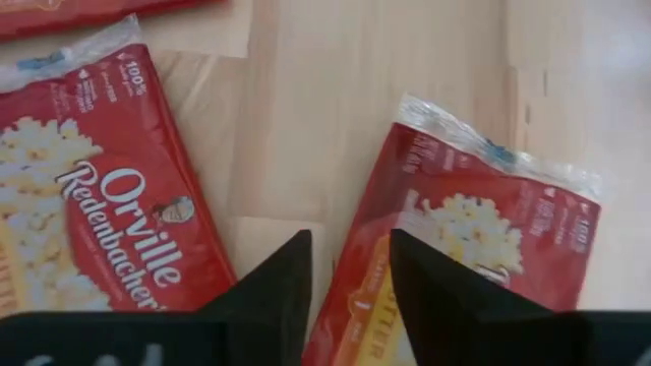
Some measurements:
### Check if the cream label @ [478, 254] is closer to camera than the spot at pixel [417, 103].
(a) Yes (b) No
a

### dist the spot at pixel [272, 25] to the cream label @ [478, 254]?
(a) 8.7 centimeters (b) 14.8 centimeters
b

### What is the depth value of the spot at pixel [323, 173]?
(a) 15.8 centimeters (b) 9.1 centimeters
a

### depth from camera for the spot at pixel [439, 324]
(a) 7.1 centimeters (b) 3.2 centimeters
a

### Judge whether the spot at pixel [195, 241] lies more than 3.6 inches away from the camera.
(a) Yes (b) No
a

